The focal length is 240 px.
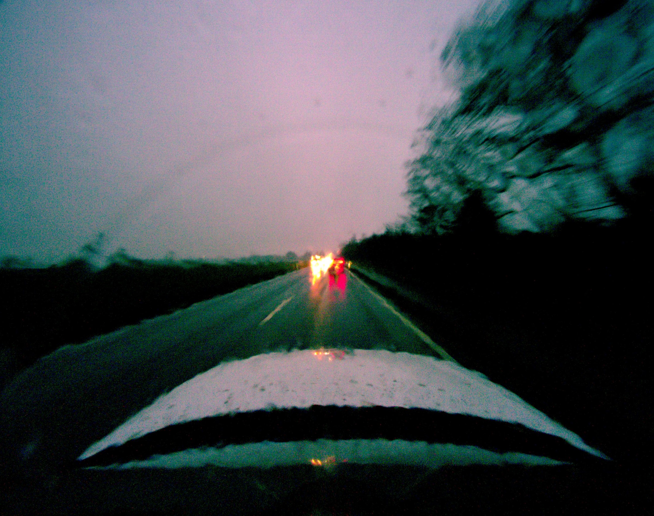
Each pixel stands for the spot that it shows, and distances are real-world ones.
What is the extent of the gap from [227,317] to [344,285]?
759 inches

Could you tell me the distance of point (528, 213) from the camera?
34.5ft

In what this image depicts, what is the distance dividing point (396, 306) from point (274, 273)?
20.4 meters

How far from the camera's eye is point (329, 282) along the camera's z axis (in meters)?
25.4

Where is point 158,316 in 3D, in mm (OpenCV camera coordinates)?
(-5591, 1925, 7913)

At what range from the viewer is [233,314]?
6885 mm

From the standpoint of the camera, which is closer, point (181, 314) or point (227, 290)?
point (181, 314)

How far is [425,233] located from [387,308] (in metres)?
19.8

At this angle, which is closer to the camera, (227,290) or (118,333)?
(118,333)

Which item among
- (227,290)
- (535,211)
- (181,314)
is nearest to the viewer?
(181,314)

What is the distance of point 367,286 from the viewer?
41.5 ft

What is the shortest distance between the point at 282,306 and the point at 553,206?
12428 mm

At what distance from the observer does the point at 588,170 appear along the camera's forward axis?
7.59 m

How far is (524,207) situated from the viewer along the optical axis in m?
10.5

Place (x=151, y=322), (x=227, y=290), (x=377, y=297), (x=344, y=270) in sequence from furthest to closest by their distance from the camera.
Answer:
(x=344, y=270)
(x=227, y=290)
(x=377, y=297)
(x=151, y=322)

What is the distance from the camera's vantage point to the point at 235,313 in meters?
7.01

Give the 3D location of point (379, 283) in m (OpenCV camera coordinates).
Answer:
(2.84, 1.58, 14.46)

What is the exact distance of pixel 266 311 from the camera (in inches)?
276

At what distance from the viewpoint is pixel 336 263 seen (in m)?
25.5

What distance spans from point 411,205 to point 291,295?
9.10 meters

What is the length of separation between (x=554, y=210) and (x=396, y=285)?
8.11 m

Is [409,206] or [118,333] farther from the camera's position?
[409,206]

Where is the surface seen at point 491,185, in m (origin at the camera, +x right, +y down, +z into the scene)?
(5.48, -2.41, 8.39)
